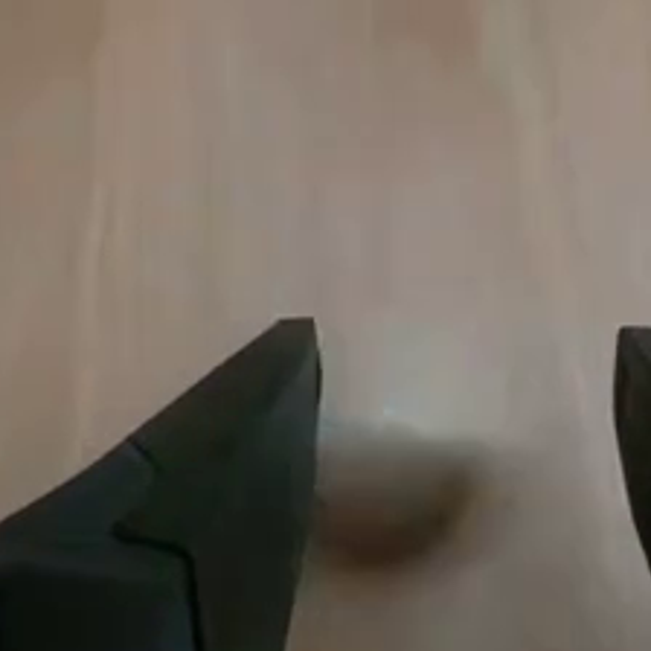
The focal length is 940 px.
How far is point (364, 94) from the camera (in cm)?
15.8
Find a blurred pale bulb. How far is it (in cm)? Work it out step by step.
Position in the image: (390, 489)
Edge pixels: (396, 572), (408, 427)
Apparent span = √((408 - 396)² + (572 - 427)²) = 145 px
True span ≈ 2.0 cm
Depth = focal length × true span / apparent span = 940 × 2.0 / 145 = 13.0 cm
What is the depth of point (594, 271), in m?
0.146
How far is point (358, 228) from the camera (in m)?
0.148
